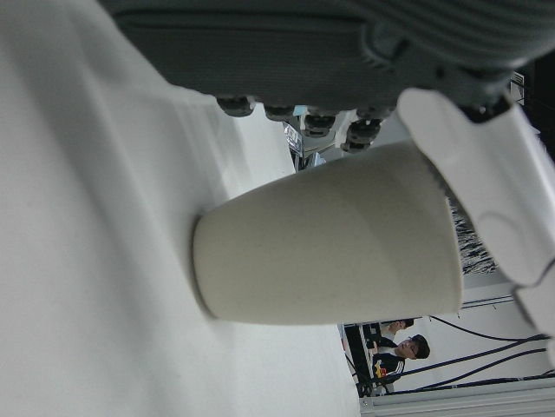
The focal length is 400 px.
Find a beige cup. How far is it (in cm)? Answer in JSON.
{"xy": [348, 241], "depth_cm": 14.8}
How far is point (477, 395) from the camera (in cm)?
69.4
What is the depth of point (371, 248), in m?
0.145
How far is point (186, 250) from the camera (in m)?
0.179
